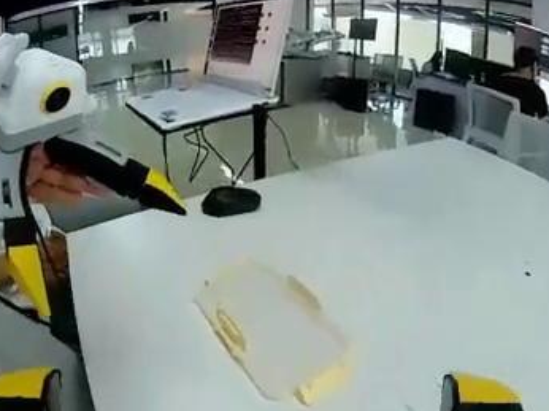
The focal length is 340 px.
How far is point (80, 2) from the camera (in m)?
4.273
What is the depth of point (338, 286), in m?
0.403
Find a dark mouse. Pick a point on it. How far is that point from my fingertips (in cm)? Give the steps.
Where the fingertips would meet: at (272, 348), depth ~ 12.8 cm
Dark mouse: at (227, 200), depth ~ 56.2 cm
Ahead = object depth - fingertip depth = 56.2 - 12.8 = 43.4 cm
Right of the fingertips ~ -3.9 cm
Down from the fingertips ~ -7.5 cm
Total distance = sqrt(ahead**2 + right**2 + down**2) = sqrt(43.4**2 + (-3.9)**2 + (-7.5)**2) = 44.2 cm
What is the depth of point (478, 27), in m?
3.600
